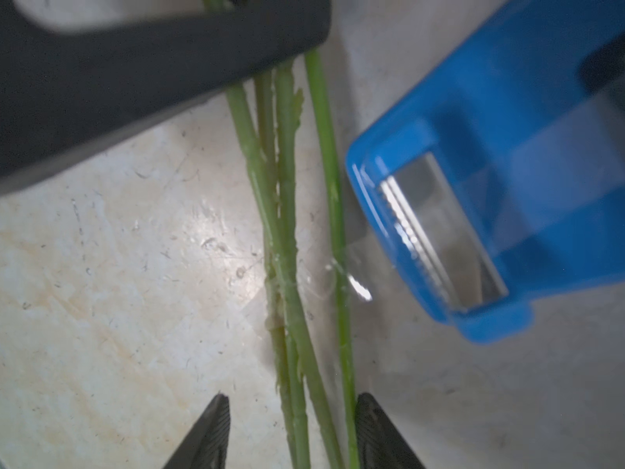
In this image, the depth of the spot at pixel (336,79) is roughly 0.083 m.
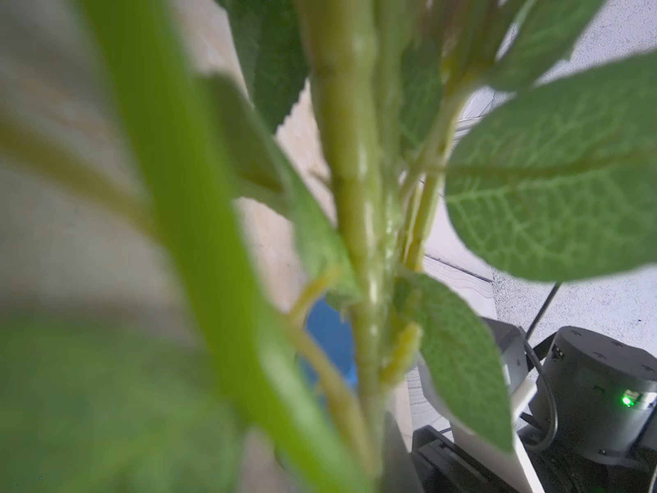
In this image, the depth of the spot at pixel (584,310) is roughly 0.503 m.
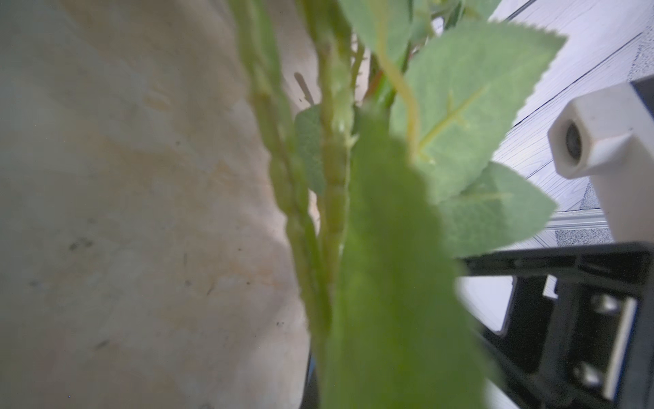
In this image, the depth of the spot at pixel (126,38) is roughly 0.065 m.
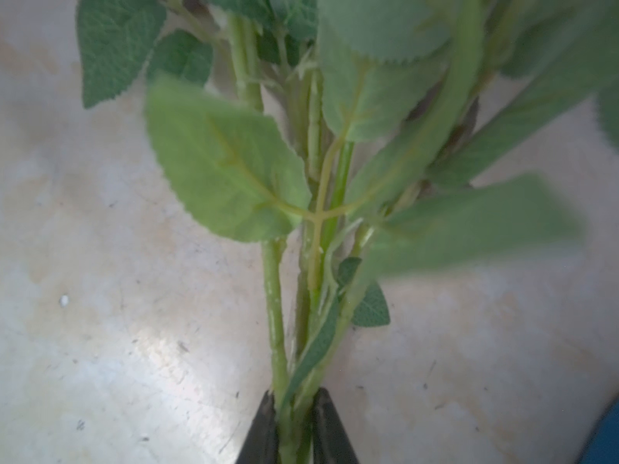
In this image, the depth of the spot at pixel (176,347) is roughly 0.094 m.
